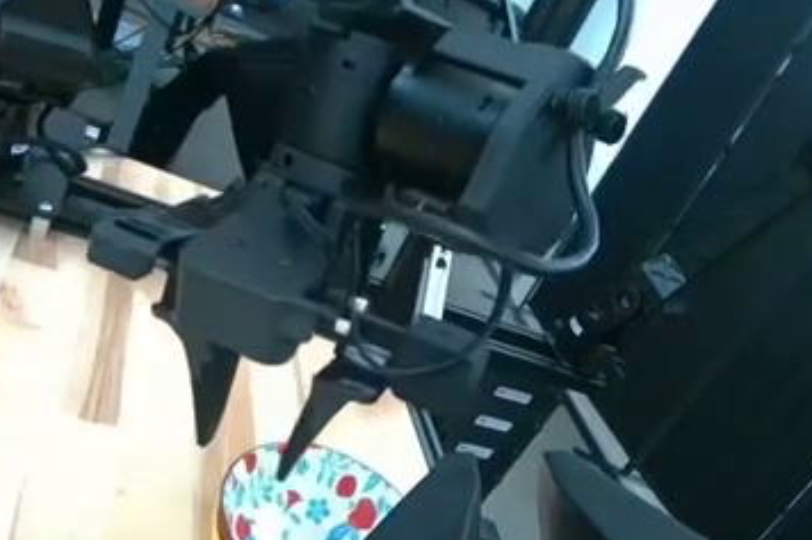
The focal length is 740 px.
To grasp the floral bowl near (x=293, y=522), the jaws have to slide left.
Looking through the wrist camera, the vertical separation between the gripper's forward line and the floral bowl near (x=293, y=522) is 0.183 meters down.
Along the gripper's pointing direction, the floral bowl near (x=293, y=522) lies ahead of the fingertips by 0.279 meters.
